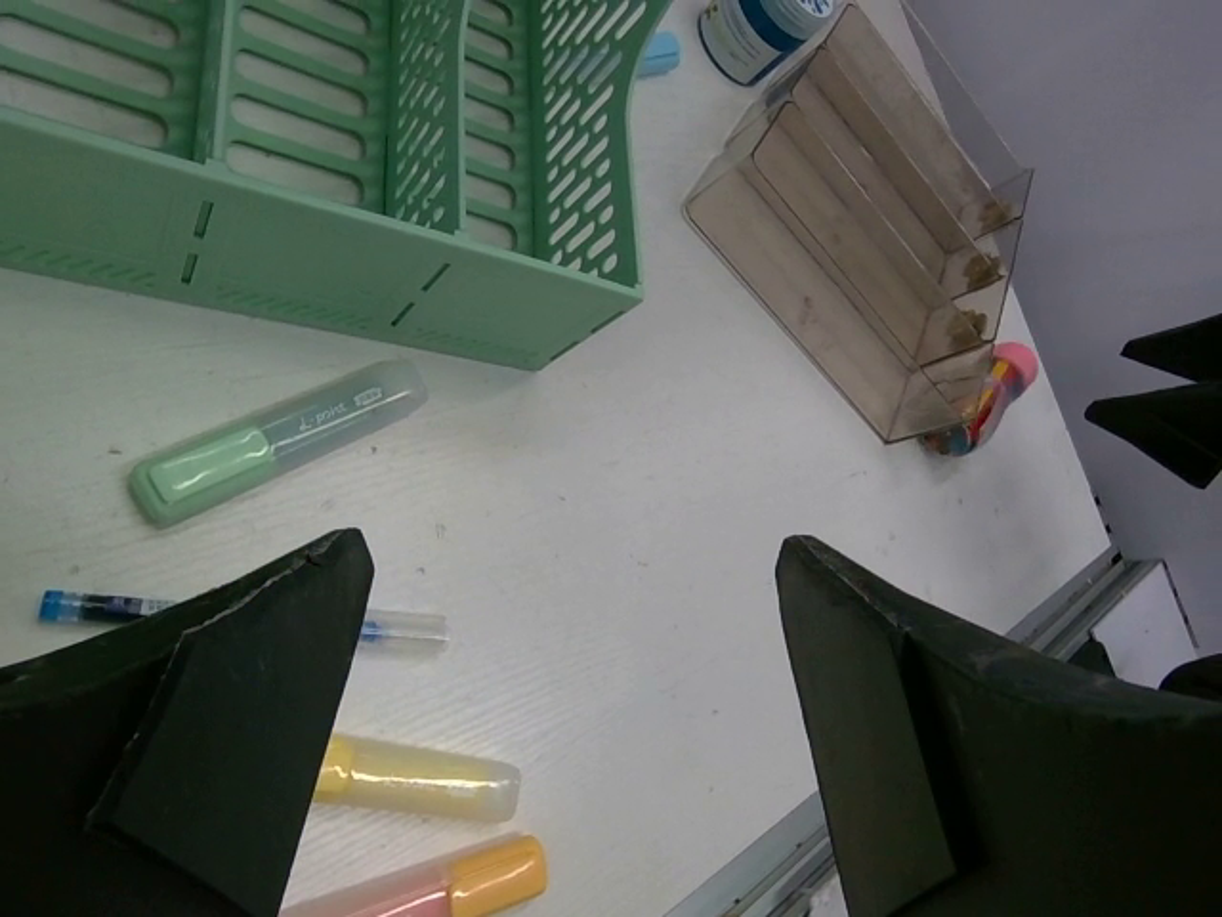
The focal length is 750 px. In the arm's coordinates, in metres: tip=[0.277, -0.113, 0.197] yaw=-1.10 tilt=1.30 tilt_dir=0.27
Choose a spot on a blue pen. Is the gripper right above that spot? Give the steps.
Blue pen: at (115, 608)
Where the gripper would land: (319, 642)
Gap right in the picture ≈ -0.071 m
Gap up in the picture ≈ 0.005 m
Picture right, in the arm's axes = (cos(yaw), sin(yaw)) = (cos(-1.10), sin(-1.10)) = (0.454, -0.891)
Picture up, in the arm's axes = (-sin(yaw), cos(yaw)) = (0.891, 0.454)
Move = gap right · picture right + gap up · picture up = -0.071 · (0.454, -0.891) + 0.005 · (0.891, 0.454) = (-0.028, 0.066) m
New position = tip + move = (0.277, -0.113) + (-0.028, 0.066) = (0.249, -0.047) m
Length of the move = √((-0.028)² + 0.066²) = 0.072 m
Lined up (within 0.02 m)? 0.072 ≥ 0.02, so no
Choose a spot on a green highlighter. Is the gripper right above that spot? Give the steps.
Green highlighter: at (268, 446)
Where the gripper would land: (319, 642)
Gap right in the picture ≈ -0.033 m
Gap up in the picture ≈ 0.068 m
Picture right, in the arm's axes = (cos(yaw), sin(yaw)) = (cos(-1.10), sin(-1.10)) = (0.454, -0.891)
Picture up, in the arm's axes = (-sin(yaw), cos(yaw)) = (0.891, 0.454)
Move = gap right · picture right + gap up · picture up = -0.033 · (0.454, -0.891) + 0.068 · (0.891, 0.454) = (0.046, 0.060) m
New position = tip + move = (0.277, -0.113) + (0.046, 0.060) = (0.323, -0.053) m
Length of the move = √(0.046² + 0.060²) = 0.076 m
Lined up (within 0.02 m)? 0.076 ≥ 0.02, so no
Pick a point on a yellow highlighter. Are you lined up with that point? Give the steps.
Yellow highlighter: at (421, 780)
Where the gripper would land: (319, 642)
Gap right in the picture ≈ 0.042 m
Gap up in the picture ≈ -0.050 m
Picture right, in the arm's axes = (cos(yaw), sin(yaw)) = (cos(-1.10), sin(-1.10)) = (0.454, -0.891)
Picture up, in the arm's axes = (-sin(yaw), cos(yaw)) = (0.891, 0.454)
Move = gap right · picture right + gap up · picture up = 0.042 · (0.454, -0.891) + (-0.050) · (0.891, 0.454) = (-0.025, -0.060) m
New position = tip + move = (0.277, -0.113) + (-0.025, -0.060) = (0.252, -0.173) m
Length of the move = √((-0.025)² + (-0.060)²) = 0.065 m
Lined up (within 0.02 m)? 0.065 ≥ 0.02, so no
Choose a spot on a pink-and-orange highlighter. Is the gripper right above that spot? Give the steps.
Pink-and-orange highlighter: at (459, 879)
Where the gripper would land: (319, 642)
Gap right in the picture ≈ 0.060 m
Gap up in the picture ≈ -0.087 m
Picture right, in the arm's axes = (cos(yaw), sin(yaw)) = (cos(-1.10), sin(-1.10)) = (0.454, -0.891)
Picture up, in the arm's axes = (-sin(yaw), cos(yaw)) = (0.891, 0.454)
Move = gap right · picture right + gap up · picture up = 0.060 · (0.454, -0.891) + (-0.087) · (0.891, 0.454) = (-0.050, -0.093) m
New position = tip + move = (0.277, -0.113) + (-0.050, -0.093) = (0.227, -0.206) m
Length of the move = √((-0.050)² + (-0.093)²) = 0.106 m
Lined up (within 0.02 m)? 0.106 ≥ 0.02, so no
